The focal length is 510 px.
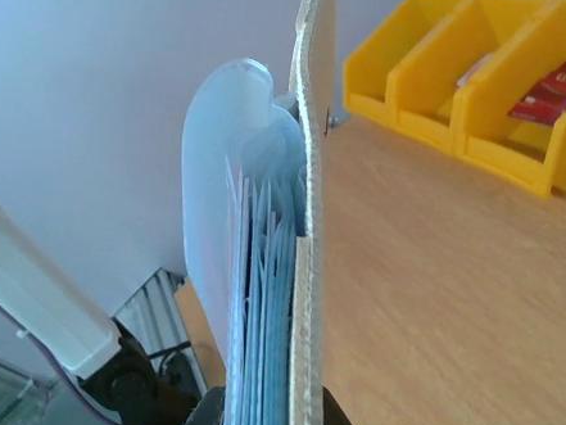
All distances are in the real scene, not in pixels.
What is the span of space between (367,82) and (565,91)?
28.3cm

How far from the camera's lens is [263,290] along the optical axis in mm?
73

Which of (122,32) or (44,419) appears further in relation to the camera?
(44,419)

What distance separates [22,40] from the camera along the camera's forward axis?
0.630m

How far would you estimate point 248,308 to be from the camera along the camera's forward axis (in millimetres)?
73

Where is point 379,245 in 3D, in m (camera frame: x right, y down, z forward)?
(0.106, 0.037, 0.562)

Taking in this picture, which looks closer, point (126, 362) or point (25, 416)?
point (126, 362)

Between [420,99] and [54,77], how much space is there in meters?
0.471

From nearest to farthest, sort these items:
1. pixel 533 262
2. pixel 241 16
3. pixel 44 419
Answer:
pixel 533 262 < pixel 241 16 < pixel 44 419

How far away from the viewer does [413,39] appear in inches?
28.39

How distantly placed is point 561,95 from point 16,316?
543mm

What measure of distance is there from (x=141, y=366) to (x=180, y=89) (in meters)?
0.404

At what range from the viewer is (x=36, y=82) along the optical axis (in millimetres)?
655

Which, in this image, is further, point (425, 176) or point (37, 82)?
point (37, 82)

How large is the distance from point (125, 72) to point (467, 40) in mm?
445

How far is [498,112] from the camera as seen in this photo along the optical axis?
0.517m

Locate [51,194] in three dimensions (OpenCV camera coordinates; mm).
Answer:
(-335, -26, 719)

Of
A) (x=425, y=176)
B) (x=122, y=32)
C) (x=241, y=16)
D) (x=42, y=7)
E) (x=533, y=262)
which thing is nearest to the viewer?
(x=533, y=262)

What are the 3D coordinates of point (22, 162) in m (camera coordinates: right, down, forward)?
(-0.361, -0.069, 0.686)

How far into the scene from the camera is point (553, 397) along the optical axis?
1.177 ft

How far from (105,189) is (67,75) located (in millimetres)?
170

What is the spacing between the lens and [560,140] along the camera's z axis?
409 millimetres

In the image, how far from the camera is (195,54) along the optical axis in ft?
2.364
